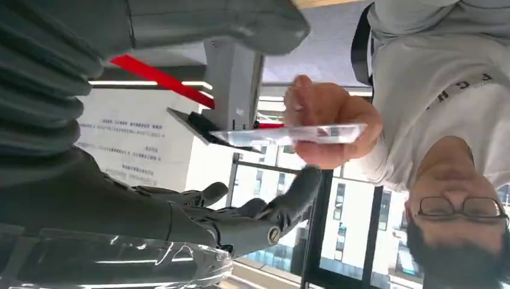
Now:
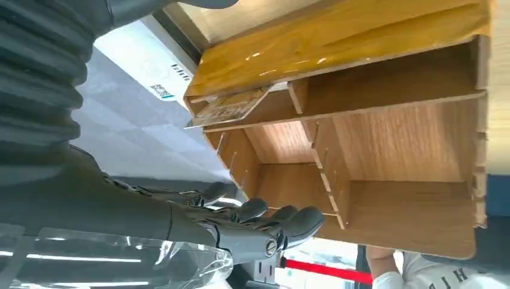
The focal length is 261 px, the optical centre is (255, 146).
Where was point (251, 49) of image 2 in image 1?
out of view
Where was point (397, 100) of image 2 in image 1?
out of view
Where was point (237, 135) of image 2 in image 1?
out of view
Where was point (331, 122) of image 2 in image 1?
out of view
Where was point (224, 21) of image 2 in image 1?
out of view
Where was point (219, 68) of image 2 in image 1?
out of view
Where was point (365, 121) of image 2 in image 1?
out of view
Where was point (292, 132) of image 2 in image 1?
out of view
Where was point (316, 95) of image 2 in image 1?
out of view
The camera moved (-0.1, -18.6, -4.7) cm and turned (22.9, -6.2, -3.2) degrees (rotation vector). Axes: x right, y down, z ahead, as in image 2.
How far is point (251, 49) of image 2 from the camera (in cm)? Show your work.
Match in image 1: out of view, so can't triangulate
Depth by eye: about 20.7 cm
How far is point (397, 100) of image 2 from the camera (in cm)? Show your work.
Match in image 1: out of view, so can't triangulate
Depth by eye: about 14.9 cm
